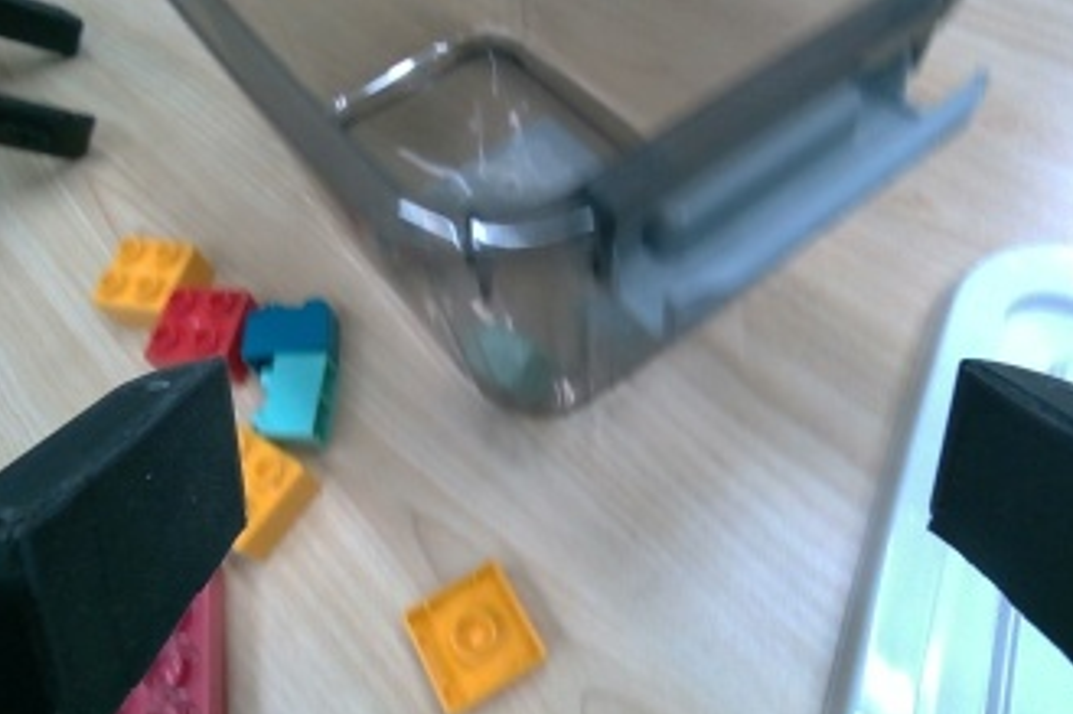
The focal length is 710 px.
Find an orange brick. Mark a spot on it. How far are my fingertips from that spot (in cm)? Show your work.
Where the fingertips would meet: pixel (582, 389), depth ≈ 11.2 cm
Orange brick: pixel (154, 265), depth ≈ 27.5 cm
Forward = object depth − fingertip depth = 27.5 − 11.2 = 16.3 cm
Right of the fingertips ≈ -15.4 cm
Down from the fingertips ≈ -3.6 cm
Straight-line distance = √(forward² + right² + down²) = √(16.3² + (-15.4)² + (-3.6)²) = 22.7 cm
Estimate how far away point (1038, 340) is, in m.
0.239
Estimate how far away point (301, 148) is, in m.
0.141
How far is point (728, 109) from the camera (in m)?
0.140
